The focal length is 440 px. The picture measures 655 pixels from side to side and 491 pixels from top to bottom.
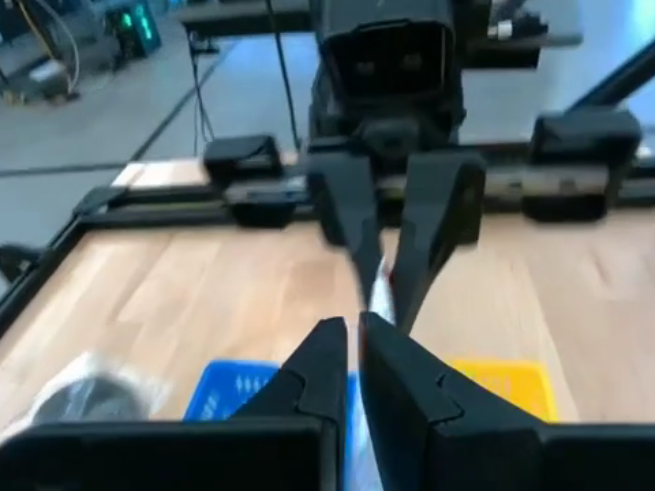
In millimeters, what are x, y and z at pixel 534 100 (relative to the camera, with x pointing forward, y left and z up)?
(2355, -1074, 757)

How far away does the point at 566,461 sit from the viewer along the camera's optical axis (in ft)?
0.122

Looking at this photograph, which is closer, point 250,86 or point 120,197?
point 120,197

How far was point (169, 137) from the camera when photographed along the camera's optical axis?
277.4 centimetres

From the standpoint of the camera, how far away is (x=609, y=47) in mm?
2763

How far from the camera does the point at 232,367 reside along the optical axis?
314 mm

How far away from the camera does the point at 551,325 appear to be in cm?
37.5

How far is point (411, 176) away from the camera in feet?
0.577

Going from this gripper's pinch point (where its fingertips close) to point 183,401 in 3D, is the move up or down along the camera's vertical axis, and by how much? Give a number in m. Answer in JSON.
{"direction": "down", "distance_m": 0.110}

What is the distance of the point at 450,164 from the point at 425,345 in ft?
0.780

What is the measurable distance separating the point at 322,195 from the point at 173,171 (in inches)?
20.48

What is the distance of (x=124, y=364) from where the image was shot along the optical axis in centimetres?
39.6

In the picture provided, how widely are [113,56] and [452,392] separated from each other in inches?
194.40

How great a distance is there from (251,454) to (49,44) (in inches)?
195.71

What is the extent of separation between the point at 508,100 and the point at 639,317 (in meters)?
2.291

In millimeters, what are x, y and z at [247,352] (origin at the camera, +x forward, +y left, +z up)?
(392, 72, -96)

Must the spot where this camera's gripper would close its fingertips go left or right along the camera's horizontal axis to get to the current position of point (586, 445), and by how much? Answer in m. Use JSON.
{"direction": "right", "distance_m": 0.017}

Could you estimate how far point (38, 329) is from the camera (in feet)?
1.455

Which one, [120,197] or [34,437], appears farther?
[120,197]

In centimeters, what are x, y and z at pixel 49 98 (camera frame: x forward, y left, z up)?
(371.9, 242.5, 128.1)

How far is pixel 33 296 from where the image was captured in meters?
0.483

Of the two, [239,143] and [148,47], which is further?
[148,47]

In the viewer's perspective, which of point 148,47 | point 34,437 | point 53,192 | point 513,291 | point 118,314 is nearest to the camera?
point 34,437

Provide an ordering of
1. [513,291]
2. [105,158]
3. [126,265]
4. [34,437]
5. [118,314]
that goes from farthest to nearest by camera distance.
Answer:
[105,158]
[126,265]
[118,314]
[513,291]
[34,437]

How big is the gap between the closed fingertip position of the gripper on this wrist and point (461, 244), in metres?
0.111

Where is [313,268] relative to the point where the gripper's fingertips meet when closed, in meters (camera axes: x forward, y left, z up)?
(0.356, 0.020, -0.004)

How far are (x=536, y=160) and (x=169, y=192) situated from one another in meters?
0.498
